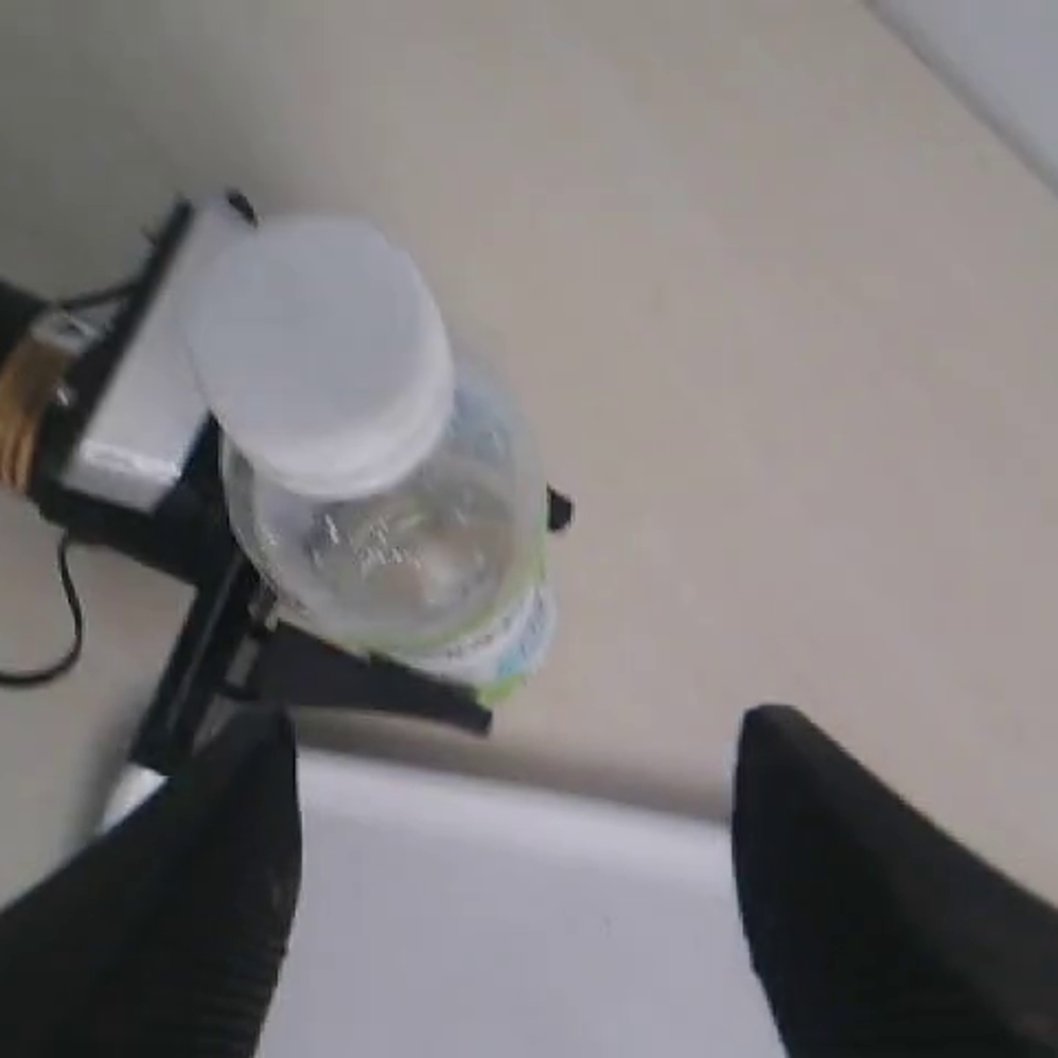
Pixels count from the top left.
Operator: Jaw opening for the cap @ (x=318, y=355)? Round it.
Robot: 4 centimetres
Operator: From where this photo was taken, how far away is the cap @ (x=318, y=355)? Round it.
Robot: 16 centimetres
